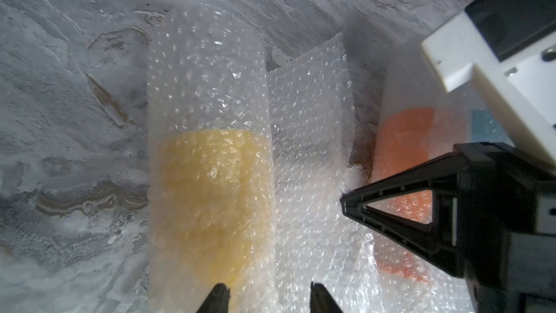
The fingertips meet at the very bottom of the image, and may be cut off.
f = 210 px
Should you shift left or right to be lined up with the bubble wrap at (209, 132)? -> My answer: left.
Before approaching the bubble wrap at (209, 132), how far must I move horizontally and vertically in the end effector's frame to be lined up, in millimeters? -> You'd move 39 mm left and 54 mm up.
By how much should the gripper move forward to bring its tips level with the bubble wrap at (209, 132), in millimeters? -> Roughly 67 mm ahead of the tips.
